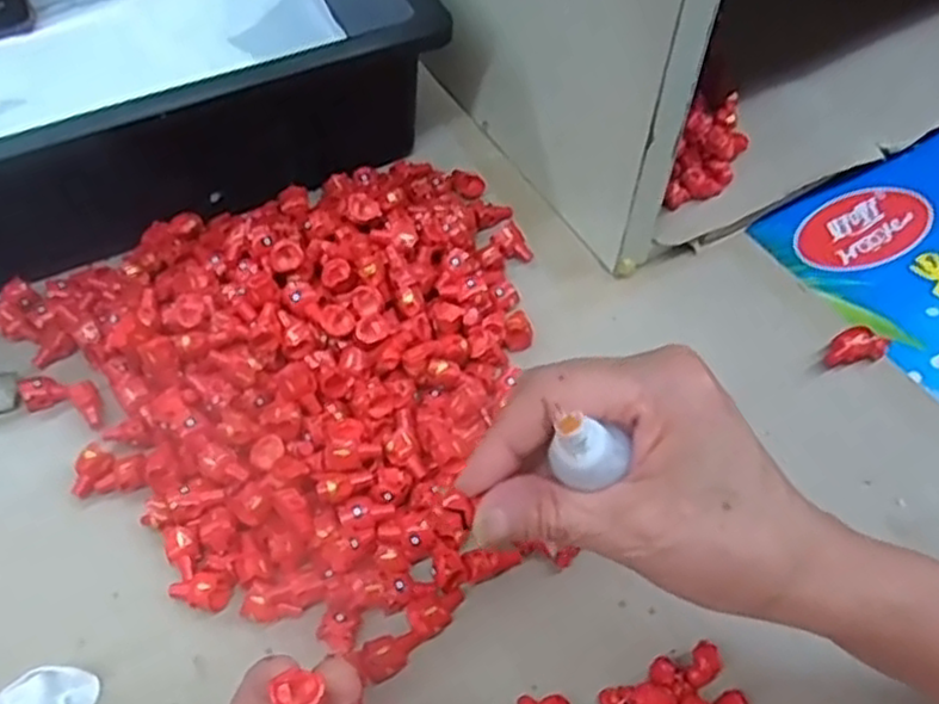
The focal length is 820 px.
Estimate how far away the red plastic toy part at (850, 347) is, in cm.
43.7
